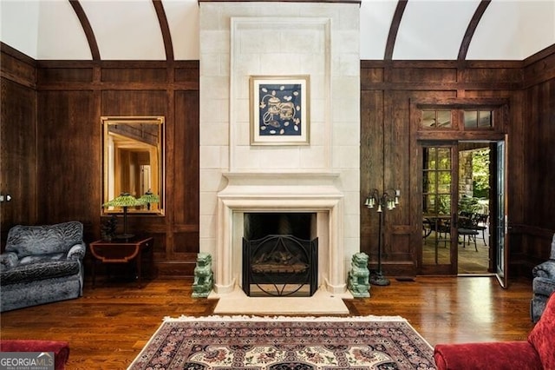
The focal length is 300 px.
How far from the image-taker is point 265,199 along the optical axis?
3.76m

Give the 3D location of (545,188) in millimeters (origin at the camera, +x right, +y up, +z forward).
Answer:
(3840, -56, 4277)

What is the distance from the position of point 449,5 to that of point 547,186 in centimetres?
291

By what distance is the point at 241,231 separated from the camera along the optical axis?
4.01 m

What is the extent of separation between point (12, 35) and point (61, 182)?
82.6 inches

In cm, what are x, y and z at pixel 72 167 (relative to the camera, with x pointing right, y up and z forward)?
(-312, 27, 454)

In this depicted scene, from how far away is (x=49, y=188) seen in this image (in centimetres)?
453

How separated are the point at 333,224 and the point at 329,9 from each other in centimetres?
285

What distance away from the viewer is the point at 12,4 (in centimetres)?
398

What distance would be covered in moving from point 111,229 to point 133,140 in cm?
137

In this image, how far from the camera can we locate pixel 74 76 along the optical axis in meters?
4.57

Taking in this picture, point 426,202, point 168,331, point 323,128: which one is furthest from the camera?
point 426,202

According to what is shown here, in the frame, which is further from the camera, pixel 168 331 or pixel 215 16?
pixel 215 16

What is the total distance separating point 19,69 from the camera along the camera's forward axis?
14.0 ft

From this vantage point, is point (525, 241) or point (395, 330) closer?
point (395, 330)

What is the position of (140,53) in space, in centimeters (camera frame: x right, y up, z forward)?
(-206, 198, 450)

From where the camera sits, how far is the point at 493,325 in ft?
10.0

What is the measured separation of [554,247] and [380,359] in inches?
96.0

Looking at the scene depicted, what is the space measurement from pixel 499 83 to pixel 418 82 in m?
1.26

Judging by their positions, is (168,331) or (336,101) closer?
(168,331)

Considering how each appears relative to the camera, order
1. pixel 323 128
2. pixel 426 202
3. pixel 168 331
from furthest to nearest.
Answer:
pixel 426 202, pixel 323 128, pixel 168 331

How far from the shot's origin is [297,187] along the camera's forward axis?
386cm

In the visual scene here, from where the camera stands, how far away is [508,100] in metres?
4.60
